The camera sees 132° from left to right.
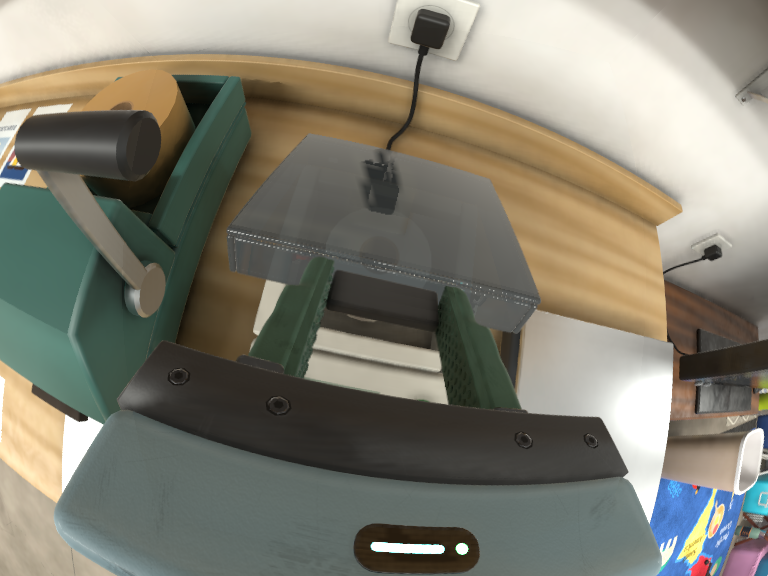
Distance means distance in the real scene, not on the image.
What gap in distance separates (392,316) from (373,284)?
1.9 centimetres

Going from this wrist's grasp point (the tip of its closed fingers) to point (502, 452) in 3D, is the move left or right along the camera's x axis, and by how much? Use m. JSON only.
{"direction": "right", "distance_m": 0.023}

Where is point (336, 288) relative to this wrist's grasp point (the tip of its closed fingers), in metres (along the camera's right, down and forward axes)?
(-0.021, -0.001, -0.009)

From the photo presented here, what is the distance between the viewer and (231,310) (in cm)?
32.8

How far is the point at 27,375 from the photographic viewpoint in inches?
6.81

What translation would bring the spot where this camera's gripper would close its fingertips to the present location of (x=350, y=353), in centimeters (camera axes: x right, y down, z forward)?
(-2.5, 4.6, 8.4)

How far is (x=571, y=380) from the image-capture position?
31.5cm

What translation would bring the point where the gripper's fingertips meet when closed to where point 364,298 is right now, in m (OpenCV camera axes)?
(-0.009, 0.003, -0.009)

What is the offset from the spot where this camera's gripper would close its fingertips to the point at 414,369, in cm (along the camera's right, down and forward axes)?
(2.2, 6.0, 9.2)

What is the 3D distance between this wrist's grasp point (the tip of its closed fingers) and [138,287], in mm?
182

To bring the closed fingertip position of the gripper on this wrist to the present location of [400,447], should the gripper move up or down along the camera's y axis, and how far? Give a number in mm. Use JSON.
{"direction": "down", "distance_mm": 27}

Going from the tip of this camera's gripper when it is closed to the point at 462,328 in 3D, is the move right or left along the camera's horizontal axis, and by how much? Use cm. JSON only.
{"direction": "right", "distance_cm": 2.8}

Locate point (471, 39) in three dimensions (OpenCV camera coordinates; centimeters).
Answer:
(9.9, -28.1, 29.5)

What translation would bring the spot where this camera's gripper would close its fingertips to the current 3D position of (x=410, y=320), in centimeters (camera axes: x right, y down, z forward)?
(1.0, 1.2, -1.1)

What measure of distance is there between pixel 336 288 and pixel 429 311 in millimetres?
42

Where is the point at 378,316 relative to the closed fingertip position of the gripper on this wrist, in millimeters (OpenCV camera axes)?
(-3, 11, -11)

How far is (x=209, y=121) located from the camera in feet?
0.862

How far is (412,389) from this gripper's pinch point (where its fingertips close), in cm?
11.2

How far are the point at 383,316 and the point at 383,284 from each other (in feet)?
0.058

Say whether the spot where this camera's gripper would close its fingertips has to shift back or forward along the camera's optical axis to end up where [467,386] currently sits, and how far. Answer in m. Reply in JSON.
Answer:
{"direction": "back", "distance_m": 0.053}
